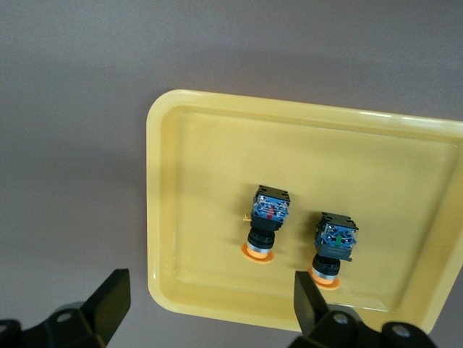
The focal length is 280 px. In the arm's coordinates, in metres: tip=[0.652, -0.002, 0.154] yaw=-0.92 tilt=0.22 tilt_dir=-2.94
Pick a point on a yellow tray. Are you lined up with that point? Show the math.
Yellow tray: pixel (216, 137)
Going straight down, the gripper lands at: (235, 185)
Gap right in the picture ≈ -0.019 m
Gap up in the picture ≈ 0.054 m
Picture right, in the arm's axes = (cos(yaw), sin(yaw)) = (cos(-0.92), sin(-0.92)) = (0.606, -0.796)
Picture up, in the arm's axes = (-sin(yaw), cos(yaw)) = (0.796, 0.606)
Move = gap right × picture right + gap up × picture up = -0.019 × (0.606, -0.796) + 0.054 × (0.796, 0.606) = (0.031, 0.048) m
Target = tip + move = (0.652, -0.002) + (0.031, 0.048) = (0.683, 0.046) m
Length of the move = √(0.031² + 0.048²) = 0.057 m
Lined up (within 0.02 m)? 0.057 ≥ 0.02, so no
